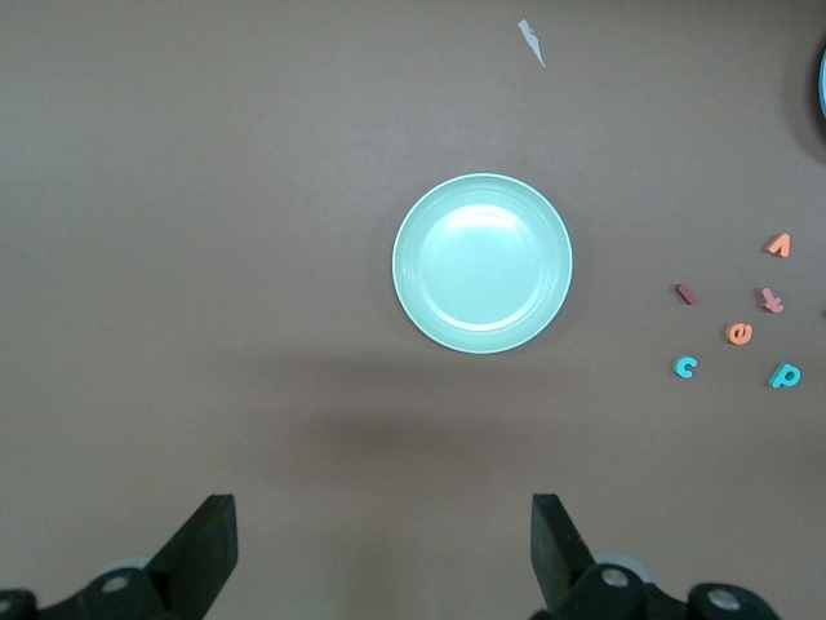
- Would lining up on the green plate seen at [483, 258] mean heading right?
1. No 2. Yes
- 2
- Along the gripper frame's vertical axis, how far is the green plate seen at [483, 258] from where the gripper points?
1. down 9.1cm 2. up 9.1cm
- 2
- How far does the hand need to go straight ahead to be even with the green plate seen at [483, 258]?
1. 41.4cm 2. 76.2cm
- 1
